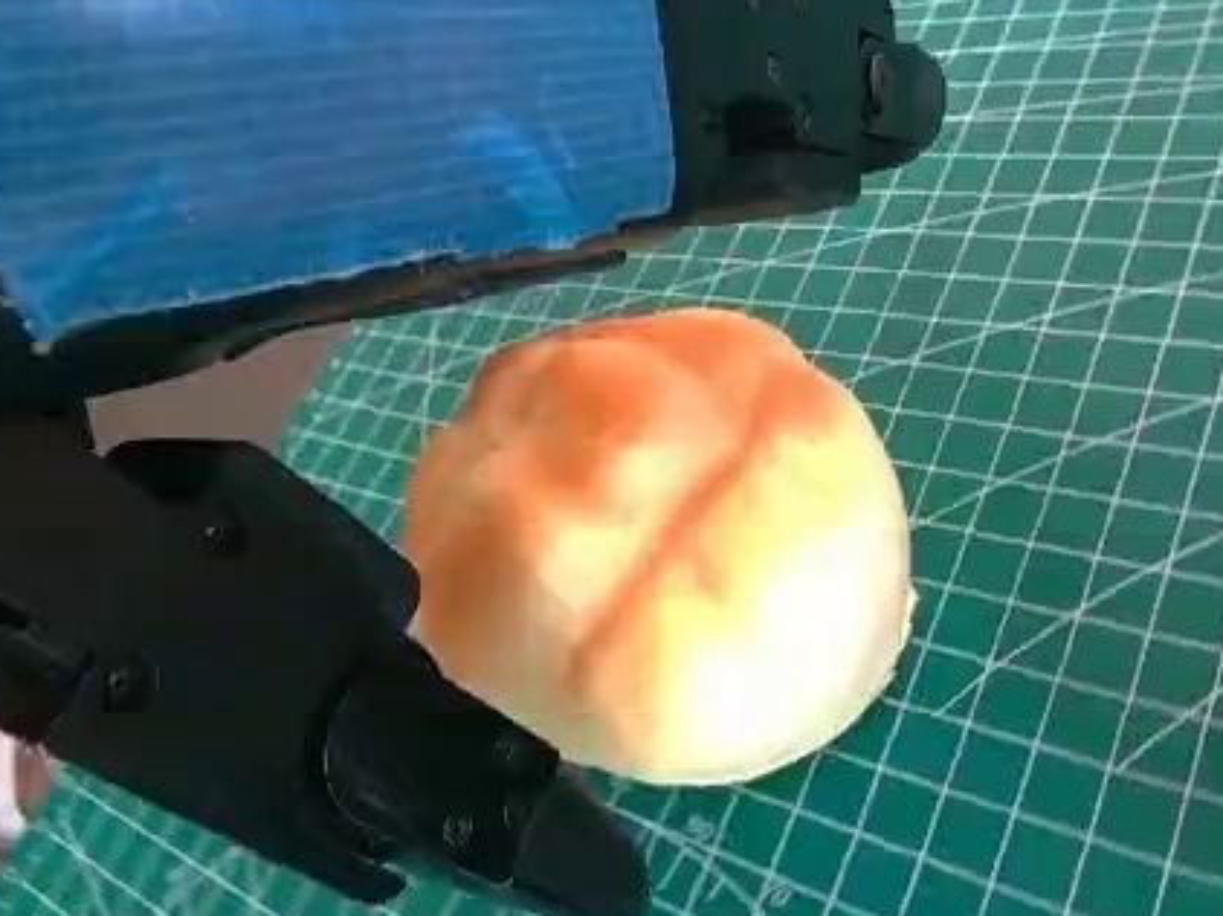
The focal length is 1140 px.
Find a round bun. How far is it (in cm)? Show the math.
Position in the image: (668, 537)
Edges: (632, 314), (684, 783)
Span in the image = sqrt((684 - 632)^2 + (783 - 314)^2) = 472 px
Actual span ≈ 6.7 cm
Depth = focal length * actual span / span in the image = 1140 * 6.7 / 472 = 16.2 cm
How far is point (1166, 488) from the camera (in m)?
0.166
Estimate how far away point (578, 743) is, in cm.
15.2
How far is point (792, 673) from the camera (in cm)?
14.5
